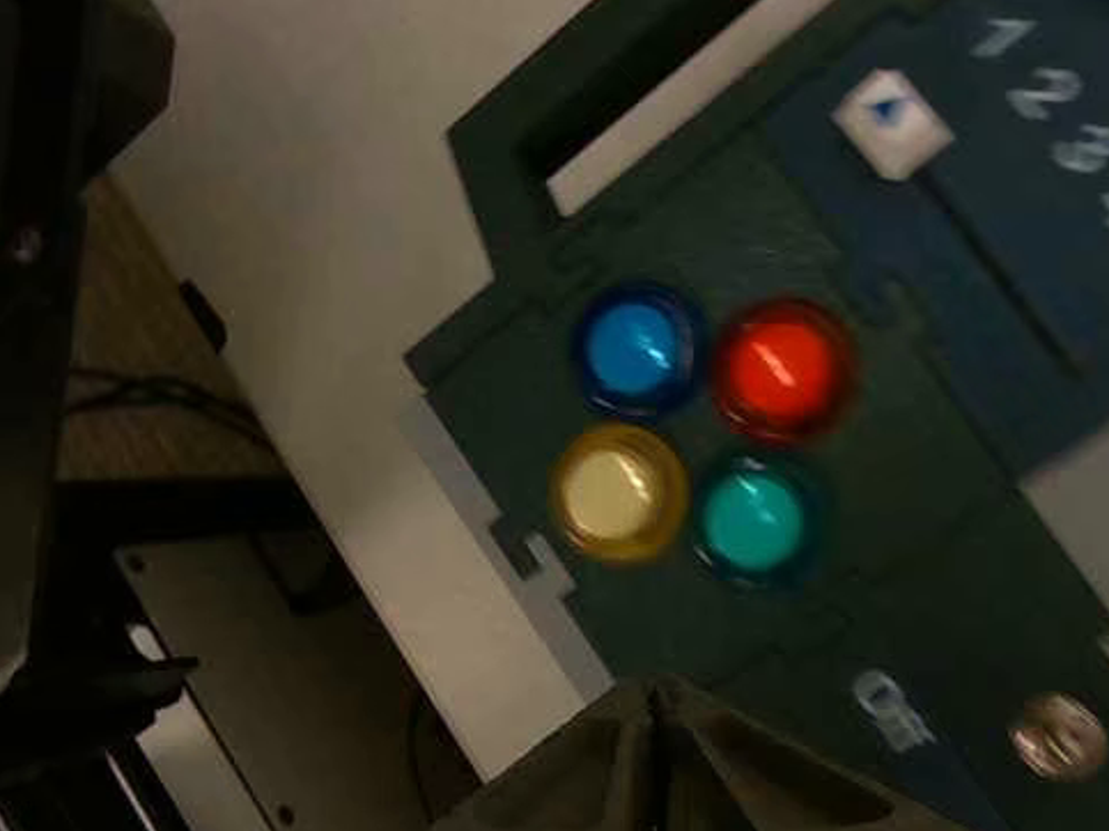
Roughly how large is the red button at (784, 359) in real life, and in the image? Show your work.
Real size ≈ 3.0 cm
Edge pixels: (784, 301), (784, 439)
Size in the image = 439 - 301 = 138 px
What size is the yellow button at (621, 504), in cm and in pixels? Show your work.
Real size ≈ 3.1 cm
Edge pixels: (621, 425), (621, 558)
Size in the image = 558 - 425 = 133 px
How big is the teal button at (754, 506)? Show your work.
Real size ≈ 2.3 cm
Edge pixels: (754, 469), (754, 575)
Size in the image = 575 - 469 = 106 px
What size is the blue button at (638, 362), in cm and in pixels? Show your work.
Real size ≈ 2.8 cm
Edge pixels: (638, 290), (638, 414)
Size in the image = 414 - 290 = 124 px
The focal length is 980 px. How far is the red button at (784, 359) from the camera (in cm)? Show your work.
Distance = focal length * real size / size in the image = 980 * 3.0 / 138 = 21.3 cm
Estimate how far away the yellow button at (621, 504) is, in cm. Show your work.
Distance = focal length * real size / size in the image = 980 * 3.1 / 133 = 22.8 cm
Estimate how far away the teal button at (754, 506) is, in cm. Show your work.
Distance = focal length * real size / size in the image = 980 * 2.3 / 106 = 21.3 cm
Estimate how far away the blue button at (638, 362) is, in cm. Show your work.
Distance = focal length * real size / size in the image = 980 * 2.8 / 124 = 22.1 cm
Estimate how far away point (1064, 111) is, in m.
0.198
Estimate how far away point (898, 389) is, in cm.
21.2
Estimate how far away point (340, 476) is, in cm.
34.4
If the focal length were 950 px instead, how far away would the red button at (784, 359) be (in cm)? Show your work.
Distance = focal length * real size / size in the image = 950 * 3.0 / 138 = 20.7 cm
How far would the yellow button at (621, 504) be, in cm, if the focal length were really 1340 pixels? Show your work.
Distance = focal length * real size / size in the image = 1340 * 3.1 / 133 = 31.2 cm
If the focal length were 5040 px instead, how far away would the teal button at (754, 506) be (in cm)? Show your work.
Distance = focal length * real size / size in the image = 5040 * 2.3 / 106 = 109.4 cm
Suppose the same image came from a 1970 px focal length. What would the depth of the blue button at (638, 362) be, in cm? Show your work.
Distance = focal length * real size / size in the image = 1970 * 2.8 / 124 = 44.5 cm
